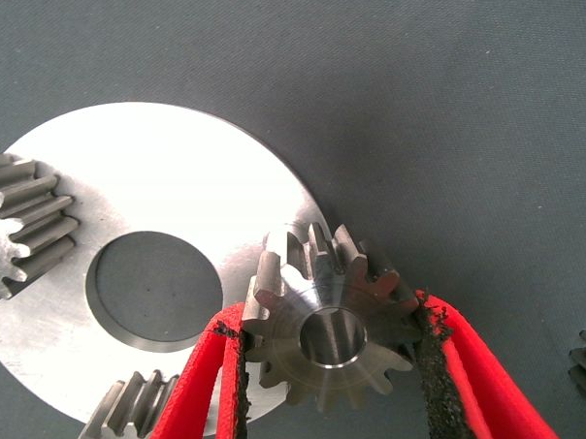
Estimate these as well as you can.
how much behind pixel column 342, row 341 is pixel column 280, row 41 About 0.028 m.
For this image, determine the depth of pixel column 551, row 412. About 0.169 m.
Find the depth of pixel column 412, row 23. About 0.118 m.
Estimate the distance that separates pixel column 142, row 49 and pixel column 342, row 341. About 0.108 m.
Which is the more faraway one, pixel column 142, row 49 or pixel column 484, row 303? Pixel column 484, row 303.
Pixel column 171, row 414 — depth? About 0.065 m.
How far apart, point to point, are pixel column 484, row 303 and pixel column 412, row 23? About 0.111 m.
